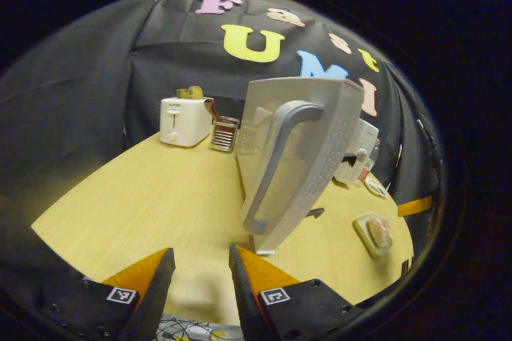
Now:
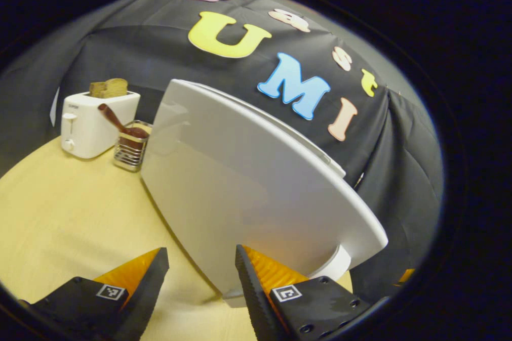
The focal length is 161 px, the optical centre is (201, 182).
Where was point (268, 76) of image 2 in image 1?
[299, 72]
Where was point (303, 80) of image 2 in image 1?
[325, 70]
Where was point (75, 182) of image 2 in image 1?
[186, 159]
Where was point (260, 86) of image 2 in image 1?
hidden
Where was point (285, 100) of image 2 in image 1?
hidden
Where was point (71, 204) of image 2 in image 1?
[191, 172]
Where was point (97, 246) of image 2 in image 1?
[224, 195]
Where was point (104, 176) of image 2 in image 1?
[208, 155]
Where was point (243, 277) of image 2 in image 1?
on the gripper
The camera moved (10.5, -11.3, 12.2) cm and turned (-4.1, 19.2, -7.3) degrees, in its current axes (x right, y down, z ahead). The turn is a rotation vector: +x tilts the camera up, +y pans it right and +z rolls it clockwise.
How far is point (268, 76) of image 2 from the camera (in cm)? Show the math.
In image 1: (299, 72)
Lens distortion: too large to triangulate
Estimated depth ≈ 55.3 cm
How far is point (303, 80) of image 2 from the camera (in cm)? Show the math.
In image 1: (325, 70)
Lens distortion: too large to triangulate
Estimated depth ≈ 52.8 cm
